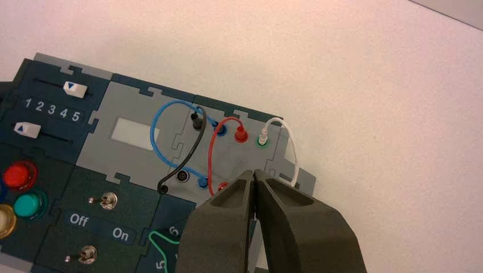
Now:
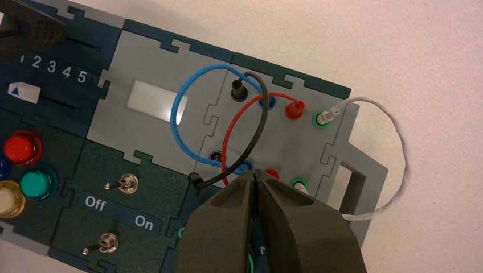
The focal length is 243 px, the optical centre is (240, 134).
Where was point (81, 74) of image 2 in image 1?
[75, 114]
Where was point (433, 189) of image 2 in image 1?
[370, 200]
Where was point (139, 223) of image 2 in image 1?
[116, 234]
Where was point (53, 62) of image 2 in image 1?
[53, 106]
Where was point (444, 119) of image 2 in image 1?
[370, 142]
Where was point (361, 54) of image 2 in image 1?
[301, 94]
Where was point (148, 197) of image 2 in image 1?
[125, 211]
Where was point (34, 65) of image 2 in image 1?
[37, 108]
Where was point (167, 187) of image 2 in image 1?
[141, 202]
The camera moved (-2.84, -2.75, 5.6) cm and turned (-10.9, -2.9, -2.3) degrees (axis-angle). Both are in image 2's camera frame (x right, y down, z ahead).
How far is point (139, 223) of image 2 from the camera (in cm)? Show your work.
Match in image 1: (116, 234)
Lens distortion: small
Corrected for the turn = (116, 234) rotated by (10.9, 2.9, 2.3) degrees = (135, 177)
Shift in y = 177 - 223 = -46 px
Pixels from centre = 177 - 134 = 43 px
Depth = (focal length * move down - pixels from centre * move ahead) / shift = (243 * (-2.75) - 43 * 5.6) / (-46) = (-668.25 - 240.8) / (-46) = -909.05 / (-46) = 19.8 cm
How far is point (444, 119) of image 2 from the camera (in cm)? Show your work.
Match in image 1: (370, 142)
Lens distortion: small
Corrected for the turn = (370, 142) rotated by (10.9, 2.9, 2.3) degrees = (388, 101)
Shift in x = 388 - 444 = -56 px
Pixels from centre = 388 - 240 = 148 px
Depth = (focal length * move right - pixels from centre * move ahead) / shift = (243 * (-2.84) - 148 * 5.6) / (-56) = (-690.12 - 828.8) / (-56) = -1518.92 / (-56) = 27.1 cm
